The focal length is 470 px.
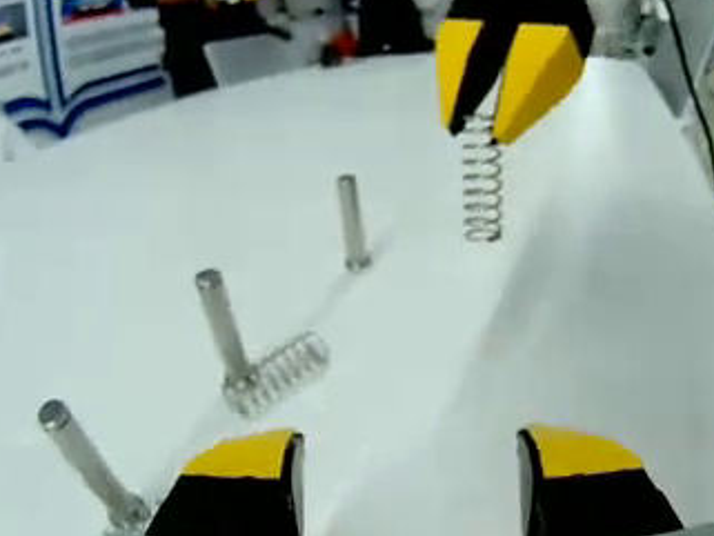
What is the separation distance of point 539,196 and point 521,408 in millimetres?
230

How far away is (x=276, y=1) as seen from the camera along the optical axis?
2605 millimetres

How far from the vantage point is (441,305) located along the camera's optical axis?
0.253m

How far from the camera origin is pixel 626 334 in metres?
0.207

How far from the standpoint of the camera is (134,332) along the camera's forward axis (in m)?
0.257

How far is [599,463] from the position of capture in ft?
0.271

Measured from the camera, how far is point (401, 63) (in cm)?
130.8

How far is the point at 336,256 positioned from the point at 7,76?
2175 mm

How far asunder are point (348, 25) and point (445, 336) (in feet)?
8.038

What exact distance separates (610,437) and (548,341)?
65 mm

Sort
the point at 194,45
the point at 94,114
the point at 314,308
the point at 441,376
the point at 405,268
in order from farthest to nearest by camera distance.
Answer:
the point at 94,114
the point at 194,45
the point at 405,268
the point at 314,308
the point at 441,376

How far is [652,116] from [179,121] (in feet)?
2.785

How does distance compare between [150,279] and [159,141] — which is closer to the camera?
[150,279]

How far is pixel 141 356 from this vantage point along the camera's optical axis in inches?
9.30

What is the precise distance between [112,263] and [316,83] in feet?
2.889

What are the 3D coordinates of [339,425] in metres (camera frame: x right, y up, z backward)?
(-0.008, -0.066, -0.188)

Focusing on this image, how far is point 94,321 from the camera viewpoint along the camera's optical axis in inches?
10.61

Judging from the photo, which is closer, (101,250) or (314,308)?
(314,308)

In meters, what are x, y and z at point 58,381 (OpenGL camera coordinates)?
(-0.165, -0.067, -0.219)

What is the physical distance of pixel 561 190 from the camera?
371 mm

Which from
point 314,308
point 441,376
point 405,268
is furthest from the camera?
point 405,268

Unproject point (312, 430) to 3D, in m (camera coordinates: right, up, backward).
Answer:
(-0.019, -0.067, -0.187)
